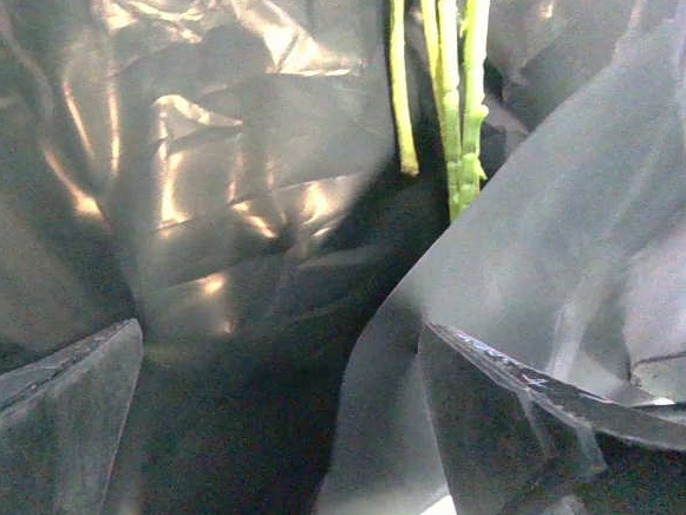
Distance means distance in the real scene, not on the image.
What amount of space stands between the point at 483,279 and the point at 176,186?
111 millimetres

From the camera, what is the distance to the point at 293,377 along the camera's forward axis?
0.575 feet

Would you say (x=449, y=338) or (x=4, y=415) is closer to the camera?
(x=4, y=415)

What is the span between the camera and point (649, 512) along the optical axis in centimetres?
6.1

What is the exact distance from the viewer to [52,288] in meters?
0.132

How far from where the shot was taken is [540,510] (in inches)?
3.33

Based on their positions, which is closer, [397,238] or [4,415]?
[4,415]

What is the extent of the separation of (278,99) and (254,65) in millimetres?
12

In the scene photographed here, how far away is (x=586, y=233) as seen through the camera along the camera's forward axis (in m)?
0.222

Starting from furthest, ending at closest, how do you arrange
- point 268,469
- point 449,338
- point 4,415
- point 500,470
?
point 268,469, point 449,338, point 500,470, point 4,415

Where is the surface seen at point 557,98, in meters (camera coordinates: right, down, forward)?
(0.082, -0.062, 0.209)

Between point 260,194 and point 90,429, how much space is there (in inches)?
3.23

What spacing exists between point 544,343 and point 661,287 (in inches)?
3.25

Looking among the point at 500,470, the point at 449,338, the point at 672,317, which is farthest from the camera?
the point at 672,317

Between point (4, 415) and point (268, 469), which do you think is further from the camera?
point (268, 469)

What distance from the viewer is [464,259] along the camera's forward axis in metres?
0.178

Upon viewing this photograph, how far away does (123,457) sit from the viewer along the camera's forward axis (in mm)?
151

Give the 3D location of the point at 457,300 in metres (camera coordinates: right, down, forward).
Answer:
(0.039, 0.015, 0.182)

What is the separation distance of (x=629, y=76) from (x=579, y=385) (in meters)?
0.136

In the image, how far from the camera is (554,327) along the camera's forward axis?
0.228 meters

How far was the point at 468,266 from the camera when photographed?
180 mm

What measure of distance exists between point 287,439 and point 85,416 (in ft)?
0.283

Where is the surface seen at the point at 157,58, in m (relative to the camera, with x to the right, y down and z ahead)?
(-0.051, -0.054, 0.134)
